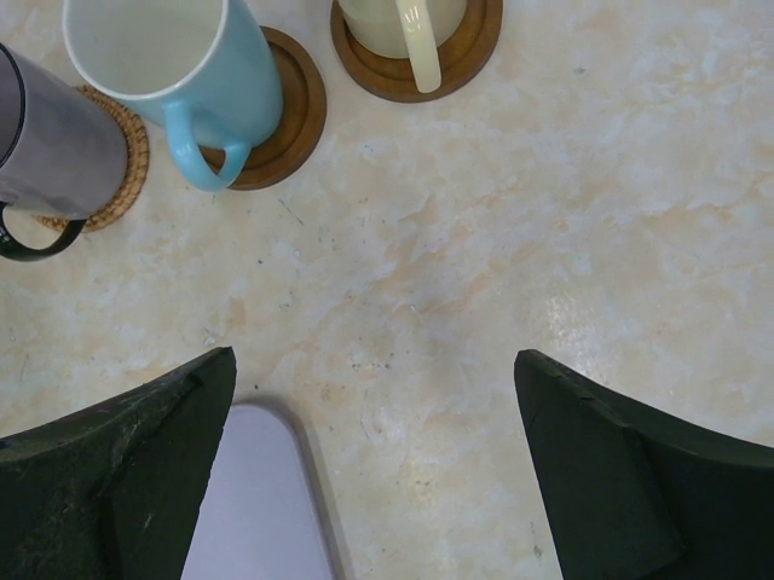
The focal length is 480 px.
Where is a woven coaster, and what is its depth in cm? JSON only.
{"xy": [122, 196], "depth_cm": 32.6}
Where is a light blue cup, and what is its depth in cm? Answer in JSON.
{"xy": [191, 93], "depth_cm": 21.5}
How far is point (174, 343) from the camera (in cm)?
32.0
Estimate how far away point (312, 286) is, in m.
0.307
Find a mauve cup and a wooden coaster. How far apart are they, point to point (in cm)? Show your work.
Mauve cup: pixel (63, 148), depth: about 26.6 cm
Wooden coaster: pixel (288, 148), depth: about 30.5 cm
Offset across the image: about 12.0 cm
Depth offset = 30.5 - 26.6 = 3.9 cm
Straight-line distance = sqrt(offset across the image^2 + depth offset^2) = sqrt(12.0^2 + 3.9^2) = 12.6 cm
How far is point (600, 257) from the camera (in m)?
0.281
